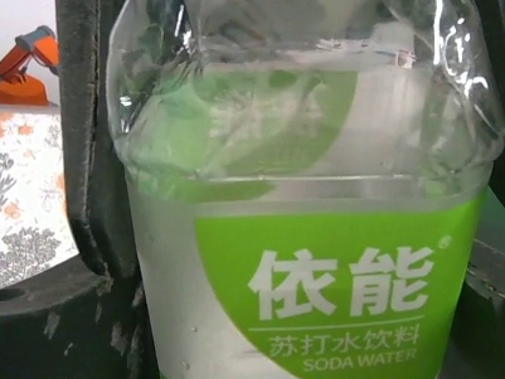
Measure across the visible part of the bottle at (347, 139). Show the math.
Real size: about 5.6 cm
Edge pixels: (113, 139), (503, 139)
Apparent size = 503 - 113 = 390 px
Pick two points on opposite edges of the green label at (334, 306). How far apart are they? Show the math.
Real size: about 3.6 cm
Edge pixels: (227, 314), (458, 297)
Apparent size = sqrt((458 - 227)^2 + (314 - 297)^2) = 232 px
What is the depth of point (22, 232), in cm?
52.0
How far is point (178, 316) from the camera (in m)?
0.073
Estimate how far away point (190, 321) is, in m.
0.072
